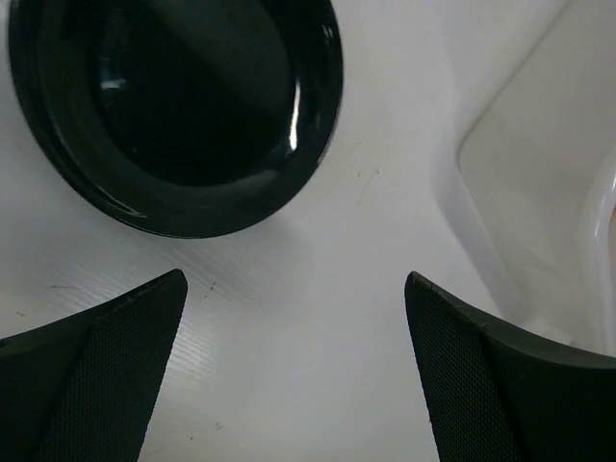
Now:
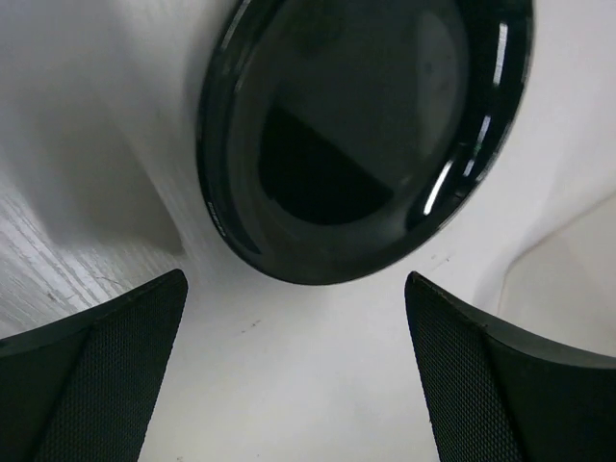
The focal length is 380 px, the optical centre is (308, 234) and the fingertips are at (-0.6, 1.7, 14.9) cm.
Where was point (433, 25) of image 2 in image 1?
out of view
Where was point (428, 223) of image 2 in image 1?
[318, 136]
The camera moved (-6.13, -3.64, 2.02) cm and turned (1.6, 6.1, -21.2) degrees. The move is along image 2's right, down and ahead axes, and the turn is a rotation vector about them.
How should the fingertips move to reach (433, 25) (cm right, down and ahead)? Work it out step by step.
Same point in image 1: out of view, so can't triangulate
Depth ≈ 14.1 cm
Right of the camera ≈ 4.7 cm
Down from the camera ≈ -7.9 cm
From the fingertips = (right, down, depth) − fingertips = (4.7, -7.9, 14.1) − (-0.6, 1.7, 14.9) = (5.3, -9.6, -0.8) cm
Between the fingers? no
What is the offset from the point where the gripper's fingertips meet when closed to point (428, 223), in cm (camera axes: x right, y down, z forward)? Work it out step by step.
Same point in image 1: (318, 136)
Lens distortion: small
Without the rotation = (318, 136) rotated by (-1.6, -6.1, 21.2) degrees = (311, 150)
Shift in x = 311 − 428 = -117 px
Pixels from centre = 311 − 308 = 3 px
Depth = (focal length × move right − pixels from centre × move ahead) / shift = (380 × (-6.13) − 3 × 2.02) / (-117) = (-2329.4 − 6.06) / (-117) = -2335.46 / (-117) = 20.0 cm
Right of the camera = (x − centre x) × depth / focal length = (428 − 308) × 20.0 / 380 = 6.3 cm
Down from the camera = (y − centre y) × depth / focal length = (223 − 234) × 20.0 / 380 = -0.6 cm
From the fingertips = (right, down, depth) − fingertips = (6.3, -0.6, 20.0) − (-0.6, 1.7, 14.9) = (6.9, -2.3, 5.1) cm
Between the fingers? no
